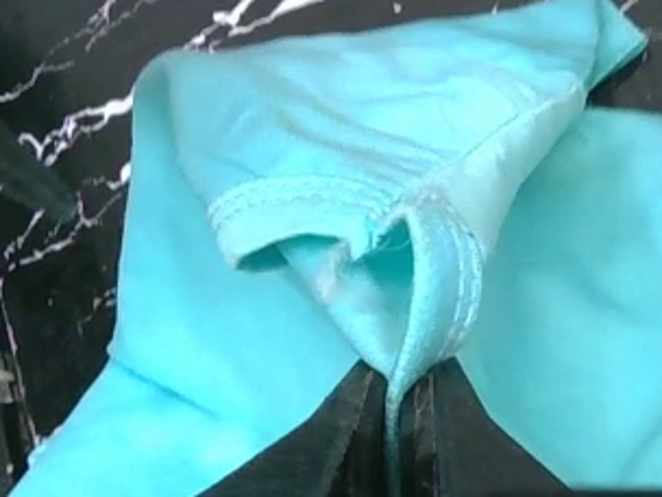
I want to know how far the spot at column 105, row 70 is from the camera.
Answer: It's about 16.0 inches away.
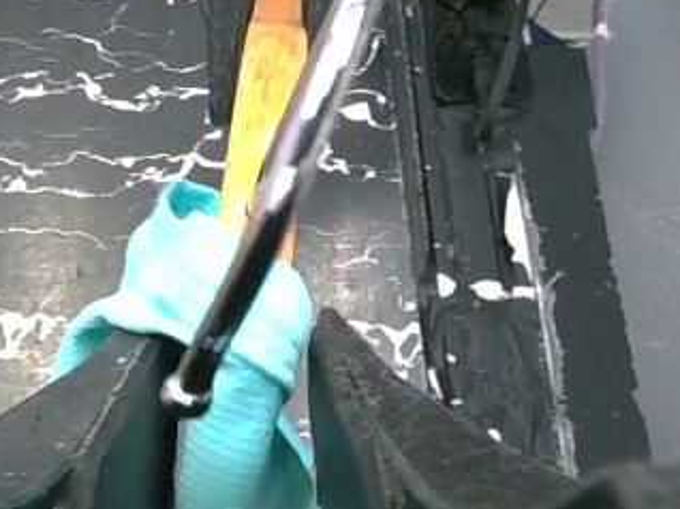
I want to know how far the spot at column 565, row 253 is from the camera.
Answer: It's about 21.9 inches away.
